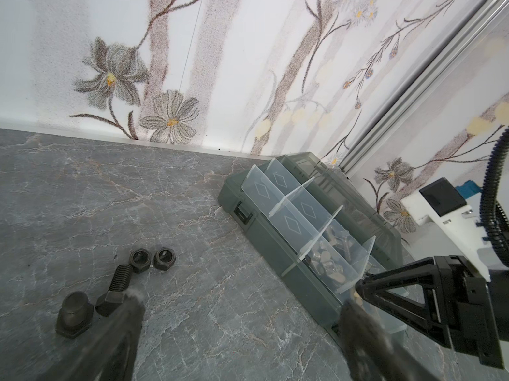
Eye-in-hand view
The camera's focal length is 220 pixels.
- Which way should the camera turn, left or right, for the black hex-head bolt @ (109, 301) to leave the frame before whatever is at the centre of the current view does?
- right
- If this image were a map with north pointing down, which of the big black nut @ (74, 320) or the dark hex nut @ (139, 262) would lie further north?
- the big black nut
